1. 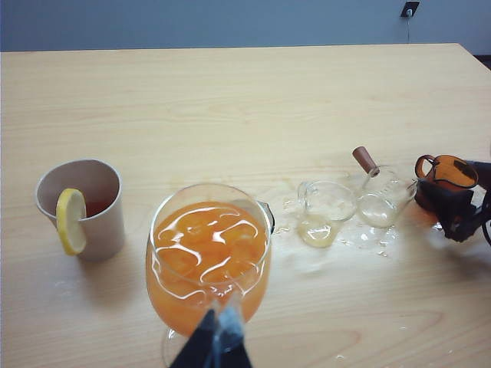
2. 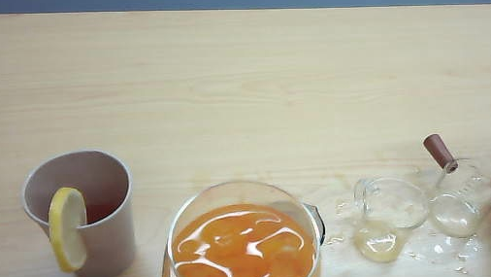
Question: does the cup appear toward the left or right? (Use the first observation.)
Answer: Right.

